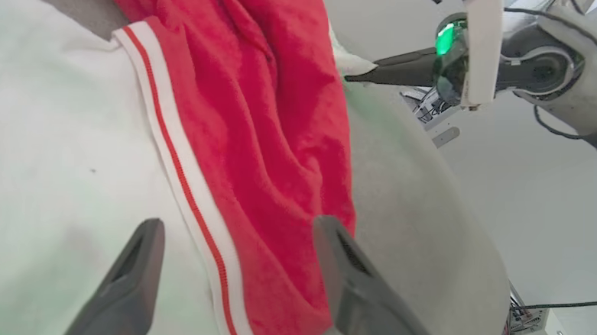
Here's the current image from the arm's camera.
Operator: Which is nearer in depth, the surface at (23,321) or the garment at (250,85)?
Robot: That's the surface at (23,321).
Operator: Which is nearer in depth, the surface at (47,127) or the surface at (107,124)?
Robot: That's the surface at (47,127).
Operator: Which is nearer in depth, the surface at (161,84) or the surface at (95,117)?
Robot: That's the surface at (95,117).
